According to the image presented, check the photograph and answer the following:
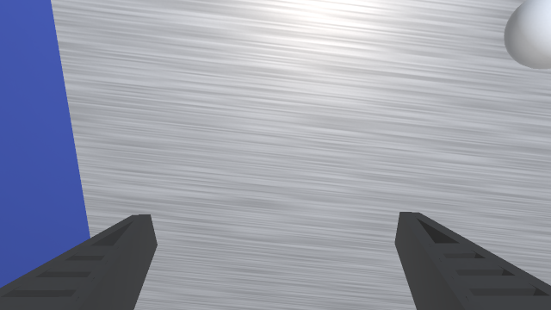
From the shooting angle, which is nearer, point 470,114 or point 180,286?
point 470,114

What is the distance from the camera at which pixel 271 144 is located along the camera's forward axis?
17.5 centimetres

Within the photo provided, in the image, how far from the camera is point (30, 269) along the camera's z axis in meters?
0.217

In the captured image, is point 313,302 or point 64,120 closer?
point 64,120

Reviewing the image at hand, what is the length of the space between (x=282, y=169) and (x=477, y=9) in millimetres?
111

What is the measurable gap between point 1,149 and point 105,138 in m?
0.056

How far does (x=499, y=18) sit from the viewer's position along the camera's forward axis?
14.7 centimetres

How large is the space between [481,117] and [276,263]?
0.136 meters

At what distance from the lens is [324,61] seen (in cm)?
15.6

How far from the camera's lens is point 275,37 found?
0.152 m

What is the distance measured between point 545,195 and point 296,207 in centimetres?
13.2

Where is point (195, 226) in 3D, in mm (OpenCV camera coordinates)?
(-46, 41, 199)

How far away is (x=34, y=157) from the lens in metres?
0.181

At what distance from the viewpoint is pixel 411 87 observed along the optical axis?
16.0 cm

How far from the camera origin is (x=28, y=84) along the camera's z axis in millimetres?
164

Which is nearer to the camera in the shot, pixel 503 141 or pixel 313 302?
pixel 503 141

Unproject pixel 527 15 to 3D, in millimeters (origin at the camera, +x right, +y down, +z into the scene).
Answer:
(93, -52, 128)
